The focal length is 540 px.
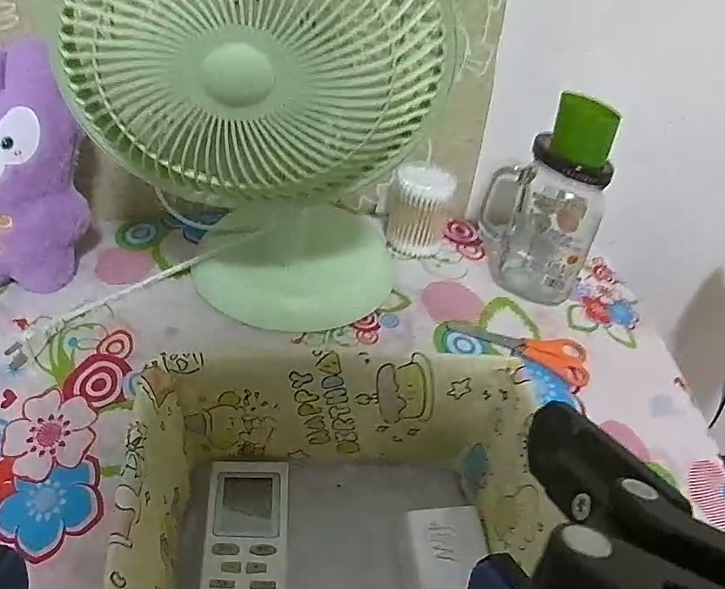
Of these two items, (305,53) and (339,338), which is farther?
(339,338)

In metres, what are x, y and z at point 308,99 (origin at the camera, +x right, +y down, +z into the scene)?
(-0.023, -0.098, 0.255)

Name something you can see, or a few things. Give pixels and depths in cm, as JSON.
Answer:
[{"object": "green desk fan", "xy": [256, 76], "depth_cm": 24.0}, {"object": "pale yellow fabric box", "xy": [150, 536], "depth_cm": 19.6}, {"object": "white remote control", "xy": [242, 562], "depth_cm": 23.7}]

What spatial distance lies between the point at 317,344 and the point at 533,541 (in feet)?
0.737

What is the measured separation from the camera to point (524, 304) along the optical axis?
0.482 meters

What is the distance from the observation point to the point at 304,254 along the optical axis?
446 mm

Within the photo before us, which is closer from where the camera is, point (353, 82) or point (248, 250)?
point (353, 82)

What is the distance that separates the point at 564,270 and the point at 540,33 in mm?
235

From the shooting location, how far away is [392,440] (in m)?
0.297

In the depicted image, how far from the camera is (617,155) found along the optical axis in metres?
0.570

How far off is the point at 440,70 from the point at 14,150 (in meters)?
0.324

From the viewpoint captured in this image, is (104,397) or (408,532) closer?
(408,532)

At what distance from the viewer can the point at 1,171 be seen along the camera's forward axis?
352 mm

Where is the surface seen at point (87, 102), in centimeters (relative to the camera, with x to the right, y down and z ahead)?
(-14.9, -11.8, 26.5)

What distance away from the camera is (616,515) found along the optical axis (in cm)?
7.6

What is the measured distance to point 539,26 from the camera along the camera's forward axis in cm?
46.2

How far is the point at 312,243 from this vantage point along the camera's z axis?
1.505 feet

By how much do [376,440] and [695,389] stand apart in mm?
932
